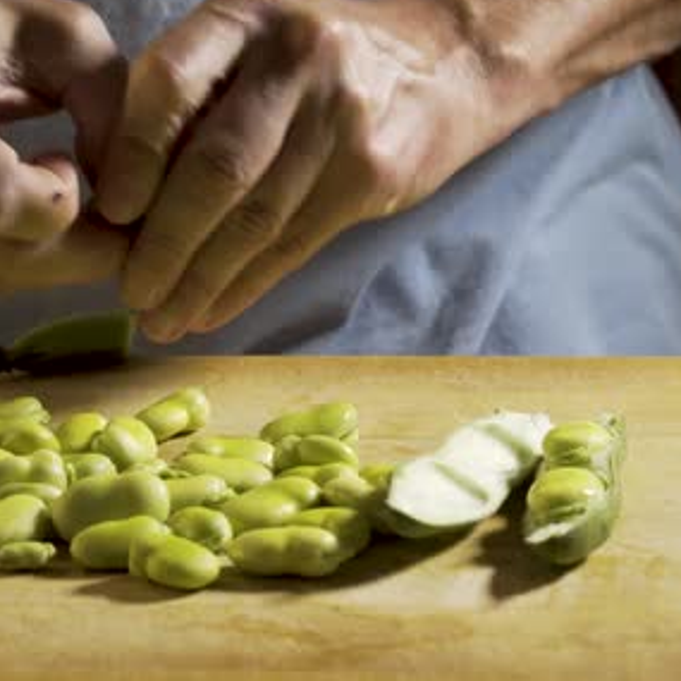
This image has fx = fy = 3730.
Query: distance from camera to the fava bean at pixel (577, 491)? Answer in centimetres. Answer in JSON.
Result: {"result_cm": 109.1}
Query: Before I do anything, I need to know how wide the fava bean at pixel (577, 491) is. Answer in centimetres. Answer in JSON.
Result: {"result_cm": 2.6}
